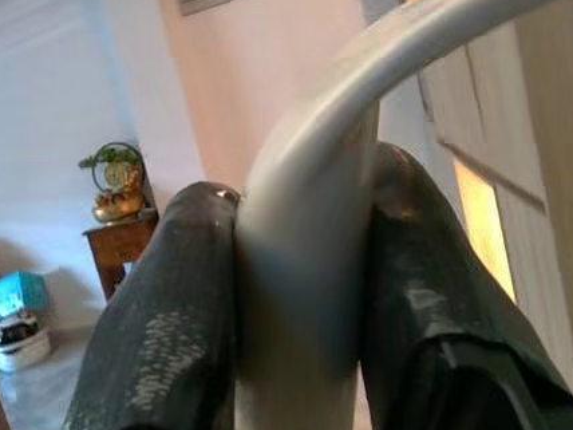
Query: Which one is more in the foreground, the spot at pixel 147,265 or the spot at pixel 546,264?
Result: the spot at pixel 147,265
Query: Which one is more in the foreground, the spot at pixel 312,381 or the spot at pixel 406,54?
Result: the spot at pixel 406,54
Query: Determine whether the spot at pixel 264,280 is located at a distance greater than 7 in from the camera.
Result: no
Query: i need the depth for the spot at pixel 232,255
Result: 3 in
Query: More than 2 in between the camera and the spot at pixel 296,134?
Result: yes
Query: Please give distance of the spot at pixel 546,264 from the spot at pixel 232,255.
Result: 35 in
